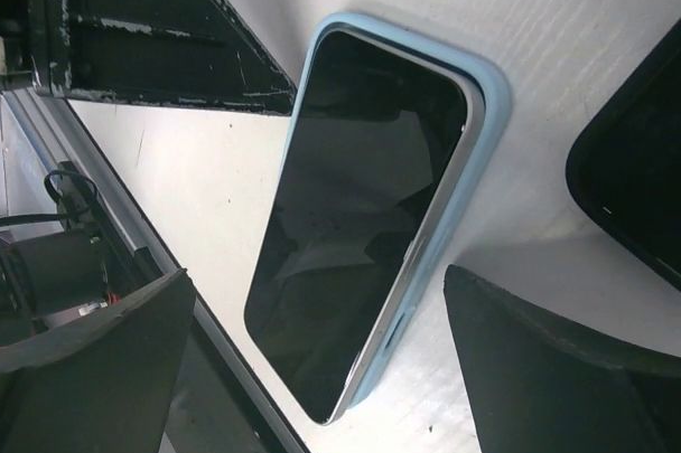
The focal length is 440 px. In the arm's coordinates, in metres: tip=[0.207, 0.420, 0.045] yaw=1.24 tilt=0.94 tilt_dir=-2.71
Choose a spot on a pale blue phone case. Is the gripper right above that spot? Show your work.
Pale blue phone case: at (495, 114)
Going straight down, the gripper lands at: (355, 255)
Gap right in the picture ≈ 0.043 m
Gap up in the picture ≈ 0.052 m
Picture right, in the arm's axes = (cos(yaw), sin(yaw)) = (cos(1.24), sin(1.24)) = (0.325, 0.946)
Picture up, in the arm's axes = (-sin(yaw), cos(yaw)) = (-0.946, 0.325)
Move = gap right × picture right + gap up × picture up = 0.043 × (0.325, 0.946) + 0.052 × (-0.946, 0.325) = (-0.035, 0.058) m
Target = tip + move = (0.207, 0.420) + (-0.035, 0.058) = (0.172, 0.478) m
Distance to move = √((-0.035)² + 0.058²) = 0.068 m
Lined up (within 0.02 m)? 0.068 ≥ 0.02, so no
